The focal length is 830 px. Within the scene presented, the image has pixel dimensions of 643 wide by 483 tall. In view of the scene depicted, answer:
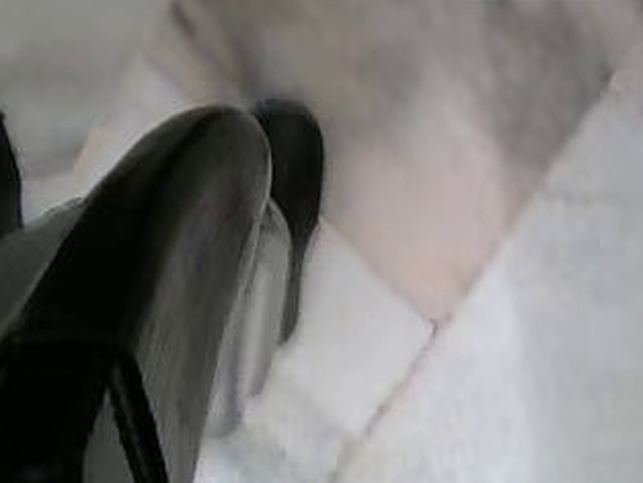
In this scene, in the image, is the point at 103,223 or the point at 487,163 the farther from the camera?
the point at 487,163

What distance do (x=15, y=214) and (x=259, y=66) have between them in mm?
221

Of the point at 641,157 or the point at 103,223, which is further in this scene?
the point at 641,157

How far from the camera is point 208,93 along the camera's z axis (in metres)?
0.61

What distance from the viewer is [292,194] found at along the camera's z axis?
594mm

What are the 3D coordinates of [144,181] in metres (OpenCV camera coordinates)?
(-0.017, -0.006, 0.079)

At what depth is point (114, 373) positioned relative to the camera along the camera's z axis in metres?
0.06

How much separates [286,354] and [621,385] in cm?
25.3

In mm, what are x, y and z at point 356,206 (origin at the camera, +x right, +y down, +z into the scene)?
(26, -26, 620)

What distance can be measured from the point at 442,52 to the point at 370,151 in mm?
89

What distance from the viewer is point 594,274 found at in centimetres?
61.9

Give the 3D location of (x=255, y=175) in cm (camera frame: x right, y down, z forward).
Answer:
(-0.8, -0.8, 10.4)

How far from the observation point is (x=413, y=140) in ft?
1.99

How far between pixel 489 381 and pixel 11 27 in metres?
0.45

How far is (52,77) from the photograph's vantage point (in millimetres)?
615

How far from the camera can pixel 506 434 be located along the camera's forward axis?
2.149 feet

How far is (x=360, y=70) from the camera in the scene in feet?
1.96

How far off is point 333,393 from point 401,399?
52 millimetres

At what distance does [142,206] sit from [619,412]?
2.070ft

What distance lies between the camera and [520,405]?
648 mm

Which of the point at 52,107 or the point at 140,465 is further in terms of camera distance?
the point at 52,107
